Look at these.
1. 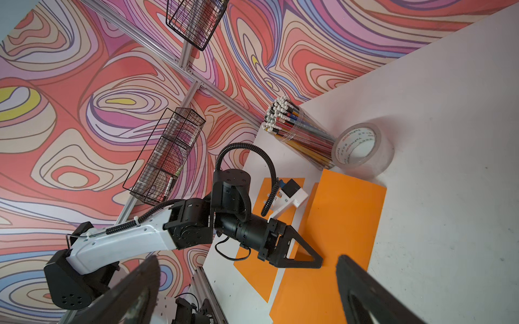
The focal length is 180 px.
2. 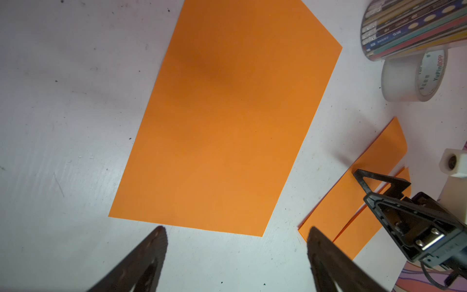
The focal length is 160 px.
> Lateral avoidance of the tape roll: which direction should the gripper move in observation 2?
Left
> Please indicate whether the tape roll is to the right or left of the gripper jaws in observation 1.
Right
